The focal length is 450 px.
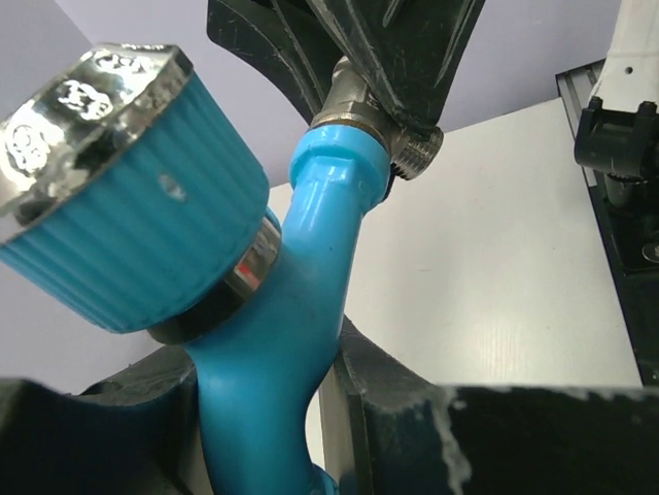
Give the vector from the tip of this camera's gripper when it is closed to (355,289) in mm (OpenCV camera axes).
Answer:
(53, 45, 528)

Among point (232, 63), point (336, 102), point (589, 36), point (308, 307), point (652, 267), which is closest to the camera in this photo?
point (308, 307)

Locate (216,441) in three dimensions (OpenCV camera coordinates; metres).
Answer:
(-0.020, 0.035, 0.078)

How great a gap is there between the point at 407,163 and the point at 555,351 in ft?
1.408

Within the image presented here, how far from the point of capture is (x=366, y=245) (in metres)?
0.725

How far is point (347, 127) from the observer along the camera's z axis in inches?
4.82

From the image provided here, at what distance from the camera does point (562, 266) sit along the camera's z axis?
1.794ft

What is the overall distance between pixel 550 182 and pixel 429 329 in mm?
269

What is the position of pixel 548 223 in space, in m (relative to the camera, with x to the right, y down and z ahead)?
(0.280, -0.031, 0.594)

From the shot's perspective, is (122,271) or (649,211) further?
(649,211)

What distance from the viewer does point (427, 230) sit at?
26.84 inches

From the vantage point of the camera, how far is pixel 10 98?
2.178ft

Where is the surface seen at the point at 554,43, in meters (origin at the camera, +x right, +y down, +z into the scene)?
(0.347, -0.315, 0.716)

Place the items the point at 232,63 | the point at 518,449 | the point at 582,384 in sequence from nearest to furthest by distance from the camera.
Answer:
the point at 518,449 → the point at 582,384 → the point at 232,63

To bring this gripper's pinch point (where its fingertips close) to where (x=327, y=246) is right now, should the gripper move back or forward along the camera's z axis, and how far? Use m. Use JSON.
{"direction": "back", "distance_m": 0.051}

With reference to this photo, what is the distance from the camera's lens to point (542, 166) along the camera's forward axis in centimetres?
66.0

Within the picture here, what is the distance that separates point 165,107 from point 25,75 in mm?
828

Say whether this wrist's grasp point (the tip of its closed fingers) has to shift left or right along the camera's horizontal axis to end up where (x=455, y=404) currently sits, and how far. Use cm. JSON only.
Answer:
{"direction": "right", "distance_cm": 2.5}

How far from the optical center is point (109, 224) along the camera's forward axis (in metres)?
0.060

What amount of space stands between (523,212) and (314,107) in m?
0.527

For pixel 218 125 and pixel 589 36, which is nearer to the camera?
pixel 218 125

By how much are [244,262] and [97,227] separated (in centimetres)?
2.5

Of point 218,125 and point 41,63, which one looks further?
point 41,63

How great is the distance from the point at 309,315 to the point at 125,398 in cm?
3.7

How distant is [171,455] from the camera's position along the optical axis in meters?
0.059

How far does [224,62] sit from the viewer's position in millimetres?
819

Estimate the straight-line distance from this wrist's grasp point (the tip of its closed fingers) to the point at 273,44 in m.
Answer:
0.105
